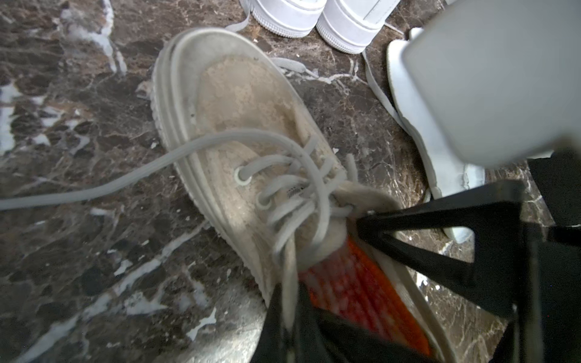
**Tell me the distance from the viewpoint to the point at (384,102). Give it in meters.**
Looks like 0.255 meters.

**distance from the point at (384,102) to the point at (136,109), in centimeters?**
Close to 25.7 centimeters.

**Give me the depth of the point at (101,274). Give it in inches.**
Estimated at 4.3 inches.

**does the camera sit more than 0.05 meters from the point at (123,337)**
Yes

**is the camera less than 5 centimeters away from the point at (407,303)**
No

